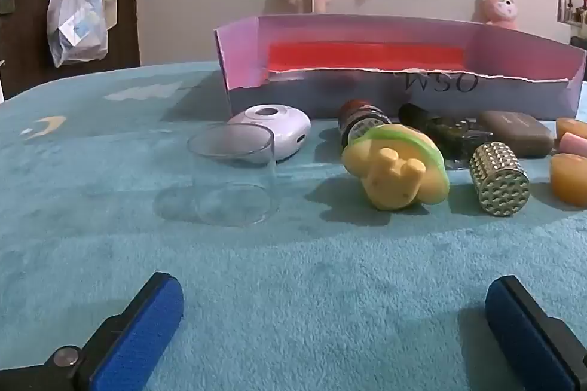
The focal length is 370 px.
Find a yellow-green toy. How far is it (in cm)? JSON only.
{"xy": [396, 175], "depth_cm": 13.8}
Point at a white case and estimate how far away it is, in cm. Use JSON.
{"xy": [276, 130], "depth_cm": 19.2}
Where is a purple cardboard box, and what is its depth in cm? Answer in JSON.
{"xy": [396, 91], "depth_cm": 24.8}
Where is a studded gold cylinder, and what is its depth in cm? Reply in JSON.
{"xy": [500, 180], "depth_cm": 14.6}
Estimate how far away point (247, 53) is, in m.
0.351
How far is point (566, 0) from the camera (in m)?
1.193
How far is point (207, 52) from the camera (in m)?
1.265
